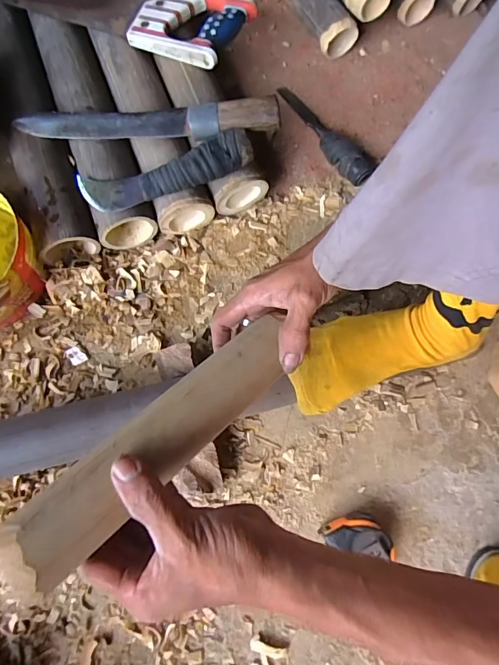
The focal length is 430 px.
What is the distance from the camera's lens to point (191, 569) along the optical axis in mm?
244

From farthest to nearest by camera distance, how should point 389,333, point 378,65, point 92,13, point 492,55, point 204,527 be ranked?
point 378,65
point 92,13
point 389,333
point 204,527
point 492,55

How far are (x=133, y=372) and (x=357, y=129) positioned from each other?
1.537 feet

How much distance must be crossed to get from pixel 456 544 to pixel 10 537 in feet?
1.544

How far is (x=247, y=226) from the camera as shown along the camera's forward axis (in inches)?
22.53

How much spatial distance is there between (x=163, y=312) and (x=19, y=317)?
17.4cm

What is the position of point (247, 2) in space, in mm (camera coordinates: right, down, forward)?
(-2, -438, 536)

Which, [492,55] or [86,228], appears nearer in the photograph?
[492,55]

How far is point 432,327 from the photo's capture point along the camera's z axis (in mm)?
402

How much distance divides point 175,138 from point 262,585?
0.468 m

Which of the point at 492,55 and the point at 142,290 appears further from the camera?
the point at 142,290

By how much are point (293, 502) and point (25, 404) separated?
324 millimetres

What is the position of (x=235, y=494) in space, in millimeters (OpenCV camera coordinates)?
(-16, 178, 498)

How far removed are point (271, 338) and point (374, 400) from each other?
0.248 metres

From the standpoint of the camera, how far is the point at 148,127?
1.649 feet

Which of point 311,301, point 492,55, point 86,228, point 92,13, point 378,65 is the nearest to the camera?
point 492,55

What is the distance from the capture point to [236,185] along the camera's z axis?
1.670ft

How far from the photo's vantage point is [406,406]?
53.3 cm

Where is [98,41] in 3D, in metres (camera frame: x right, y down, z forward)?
(-0.206, -0.399, 0.553)

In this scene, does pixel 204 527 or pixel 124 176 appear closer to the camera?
pixel 204 527

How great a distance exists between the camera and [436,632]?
23.8 cm

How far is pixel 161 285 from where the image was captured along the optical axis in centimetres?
54.8

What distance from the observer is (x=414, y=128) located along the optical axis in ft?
0.588
